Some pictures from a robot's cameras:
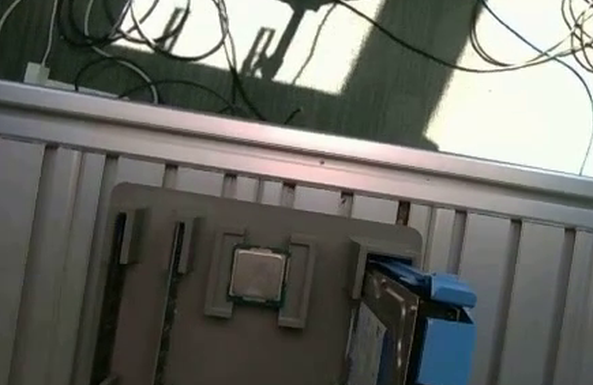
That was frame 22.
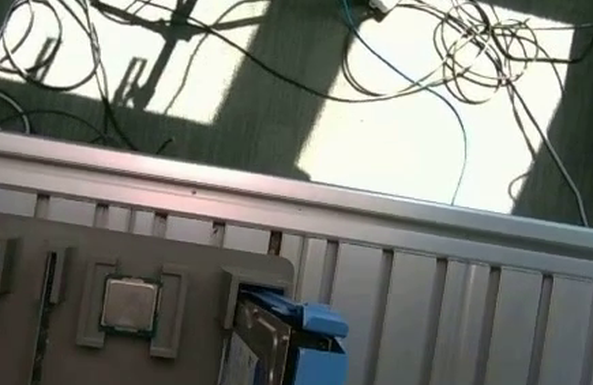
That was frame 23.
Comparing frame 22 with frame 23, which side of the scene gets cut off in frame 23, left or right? left
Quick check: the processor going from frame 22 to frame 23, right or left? left
